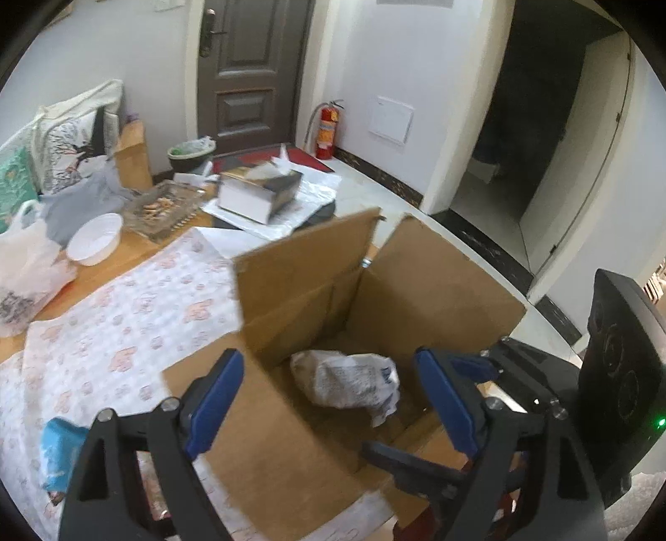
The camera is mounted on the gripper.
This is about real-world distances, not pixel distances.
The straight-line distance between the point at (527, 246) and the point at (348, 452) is 201.3 centimetres.
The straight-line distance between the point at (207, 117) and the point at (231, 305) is 183.0 centimetres.
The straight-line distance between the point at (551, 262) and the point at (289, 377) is 151.3 centimetres.
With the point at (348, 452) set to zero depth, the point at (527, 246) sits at 132.0 centimetres.
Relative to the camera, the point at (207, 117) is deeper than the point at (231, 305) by 115.4 centimetres.
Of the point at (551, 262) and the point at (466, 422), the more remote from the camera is the point at (551, 262).
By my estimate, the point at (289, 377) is 26.8 centimetres from the camera.
